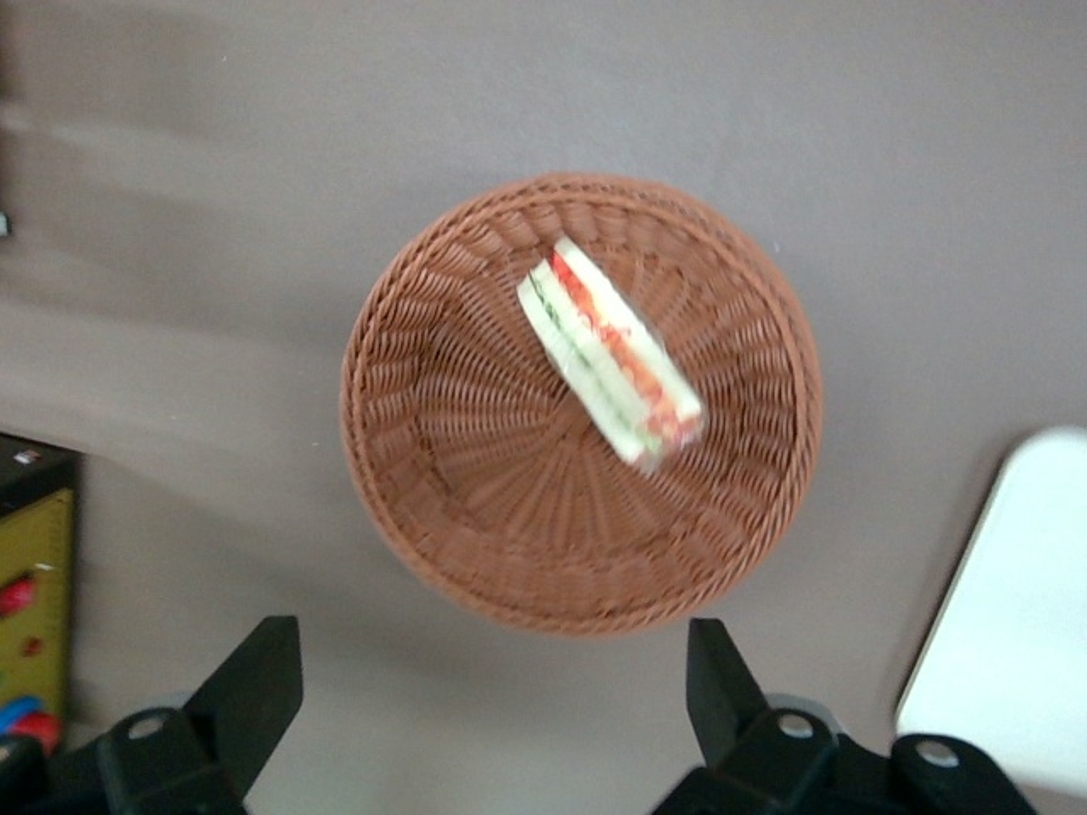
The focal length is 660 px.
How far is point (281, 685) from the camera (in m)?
0.138
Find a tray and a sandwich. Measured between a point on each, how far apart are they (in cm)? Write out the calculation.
Tray: pixel (1018, 613), depth: about 47.7 cm
Sandwich: pixel (610, 355), depth: about 34.6 cm
Offset in the image plane: about 35.7 cm
Depth offset = 47.7 - 34.6 = 13.1 cm
Total distance = sqrt(offset in the image plane^2 + depth offset^2) = sqrt(35.7^2 + 13.1^2) = 38.0 cm
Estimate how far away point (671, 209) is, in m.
0.364
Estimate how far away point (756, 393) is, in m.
0.421
